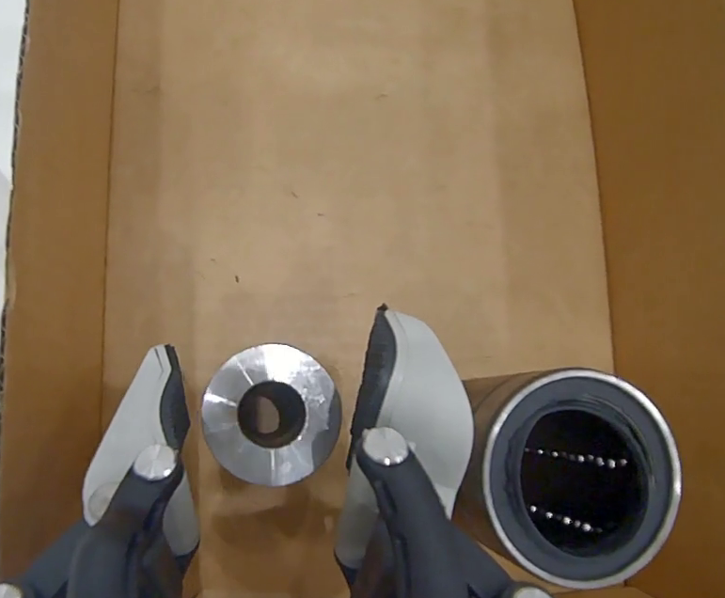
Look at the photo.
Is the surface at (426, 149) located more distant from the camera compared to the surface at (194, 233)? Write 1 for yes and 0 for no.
1
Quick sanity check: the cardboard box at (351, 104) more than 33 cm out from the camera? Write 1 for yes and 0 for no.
0
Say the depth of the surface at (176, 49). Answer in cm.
I'd estimate 18.3 cm.
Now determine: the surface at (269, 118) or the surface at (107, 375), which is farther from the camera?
That would be the surface at (269, 118).
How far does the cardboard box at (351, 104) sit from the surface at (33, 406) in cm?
roughly 16.2 cm
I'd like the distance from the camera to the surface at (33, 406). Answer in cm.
9.8 cm.
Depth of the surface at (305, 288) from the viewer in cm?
Approximately 17.5 cm.
